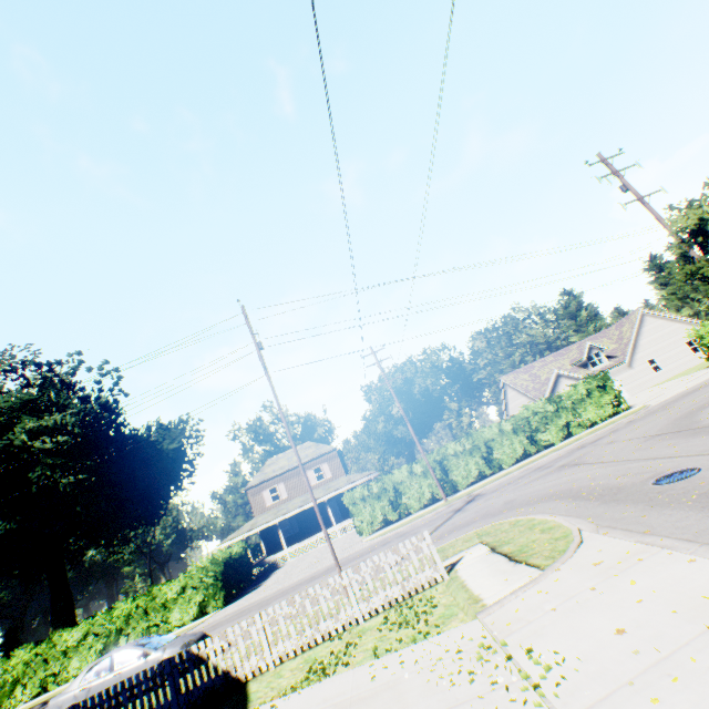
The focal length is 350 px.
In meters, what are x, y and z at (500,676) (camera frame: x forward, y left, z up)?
(4.86, -2.00, -4.41)

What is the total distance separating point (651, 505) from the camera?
8117mm

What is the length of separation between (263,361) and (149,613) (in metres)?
21.8

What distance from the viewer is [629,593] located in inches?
210

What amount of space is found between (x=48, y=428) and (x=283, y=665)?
1822 inches

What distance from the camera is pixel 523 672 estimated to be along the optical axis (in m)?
4.70

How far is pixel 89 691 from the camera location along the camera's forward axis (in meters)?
11.5

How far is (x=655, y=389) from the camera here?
32562 millimetres

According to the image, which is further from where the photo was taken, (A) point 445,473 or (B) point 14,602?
(B) point 14,602

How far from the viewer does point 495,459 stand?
25.4 m

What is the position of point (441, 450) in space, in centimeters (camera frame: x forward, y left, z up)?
(2602, -638, -703)

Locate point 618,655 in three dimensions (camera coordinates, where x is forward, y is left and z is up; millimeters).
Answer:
(4293, -3200, -3642)

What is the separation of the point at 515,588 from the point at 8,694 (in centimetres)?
3290

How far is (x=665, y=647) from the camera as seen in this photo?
4.07 meters

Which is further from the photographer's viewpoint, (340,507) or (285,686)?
(340,507)

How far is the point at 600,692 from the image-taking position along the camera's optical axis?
392 centimetres

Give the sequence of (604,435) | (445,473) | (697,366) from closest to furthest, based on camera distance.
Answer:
(604,435) → (445,473) → (697,366)

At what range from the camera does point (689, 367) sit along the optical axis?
1471 inches

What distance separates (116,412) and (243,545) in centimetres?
3005

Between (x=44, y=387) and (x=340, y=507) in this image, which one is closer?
(x=340, y=507)

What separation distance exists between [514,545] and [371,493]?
16.8 m

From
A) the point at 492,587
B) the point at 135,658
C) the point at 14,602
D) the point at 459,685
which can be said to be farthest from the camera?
the point at 14,602

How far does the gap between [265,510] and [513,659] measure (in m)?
35.6
